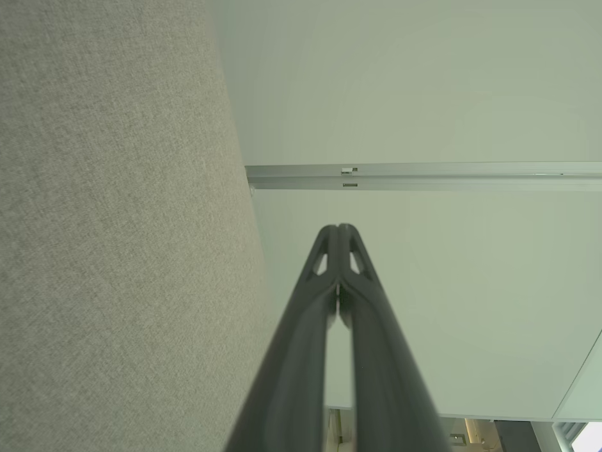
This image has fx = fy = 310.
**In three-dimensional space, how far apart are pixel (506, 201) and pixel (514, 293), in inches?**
11.0 in.

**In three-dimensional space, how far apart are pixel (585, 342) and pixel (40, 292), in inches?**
47.1 in.

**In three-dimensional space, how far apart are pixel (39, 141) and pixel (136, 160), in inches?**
2.5 in.

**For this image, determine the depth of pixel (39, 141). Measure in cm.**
14.6 cm.

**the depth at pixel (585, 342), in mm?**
820 mm.

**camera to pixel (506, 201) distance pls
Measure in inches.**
26.2 in.

